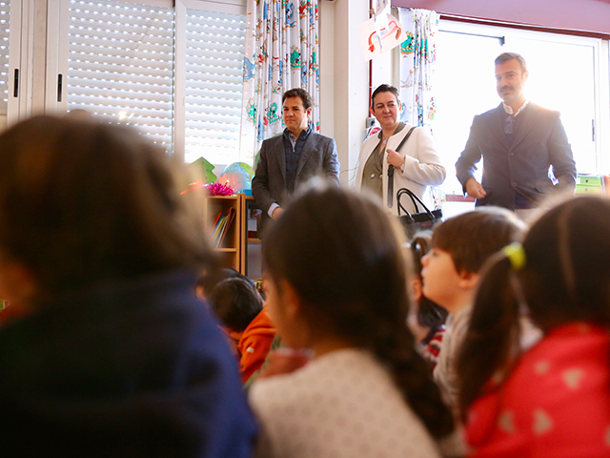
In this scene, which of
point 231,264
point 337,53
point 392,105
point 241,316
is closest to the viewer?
point 241,316

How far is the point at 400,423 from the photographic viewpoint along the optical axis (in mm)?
628

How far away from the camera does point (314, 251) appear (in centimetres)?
68

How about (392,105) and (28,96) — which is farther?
(28,96)

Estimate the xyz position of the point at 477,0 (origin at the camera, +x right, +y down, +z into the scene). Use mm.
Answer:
(1406, -1865, 4379)

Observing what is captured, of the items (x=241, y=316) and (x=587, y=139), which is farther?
(x=587, y=139)

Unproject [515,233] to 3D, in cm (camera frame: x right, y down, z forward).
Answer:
(42, 1, 107)

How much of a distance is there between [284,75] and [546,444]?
3596 millimetres

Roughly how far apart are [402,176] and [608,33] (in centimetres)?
341

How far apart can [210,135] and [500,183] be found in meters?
2.23

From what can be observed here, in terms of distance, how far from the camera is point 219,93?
3.96m

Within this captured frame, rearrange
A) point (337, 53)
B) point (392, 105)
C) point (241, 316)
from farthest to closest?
point (337, 53)
point (392, 105)
point (241, 316)

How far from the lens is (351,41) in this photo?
3984 mm

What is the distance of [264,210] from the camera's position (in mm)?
3105

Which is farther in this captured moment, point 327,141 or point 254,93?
point 254,93

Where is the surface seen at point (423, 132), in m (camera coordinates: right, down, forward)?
(0.62, -0.50, 2.79)

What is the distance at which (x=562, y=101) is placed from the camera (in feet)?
15.8

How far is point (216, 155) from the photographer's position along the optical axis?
3975mm

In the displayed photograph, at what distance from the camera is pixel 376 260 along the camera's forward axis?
688 millimetres

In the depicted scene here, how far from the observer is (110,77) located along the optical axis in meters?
3.75

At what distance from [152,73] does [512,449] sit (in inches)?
147

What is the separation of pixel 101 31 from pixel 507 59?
2724 mm

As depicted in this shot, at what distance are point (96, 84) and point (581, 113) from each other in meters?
4.10
